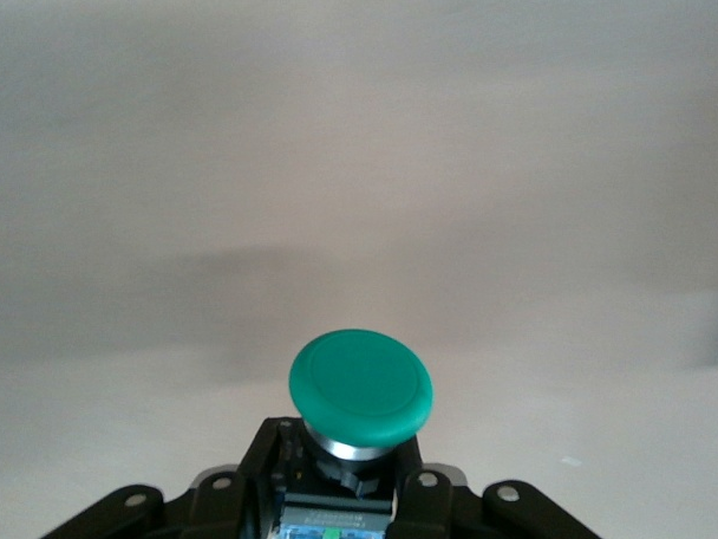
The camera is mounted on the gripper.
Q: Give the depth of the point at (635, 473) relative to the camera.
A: 365 millimeters.
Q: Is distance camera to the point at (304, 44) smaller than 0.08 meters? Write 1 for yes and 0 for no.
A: 0
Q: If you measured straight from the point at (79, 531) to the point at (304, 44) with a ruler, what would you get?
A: 159 millimeters.
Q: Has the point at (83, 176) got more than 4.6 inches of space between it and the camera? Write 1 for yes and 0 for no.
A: 1
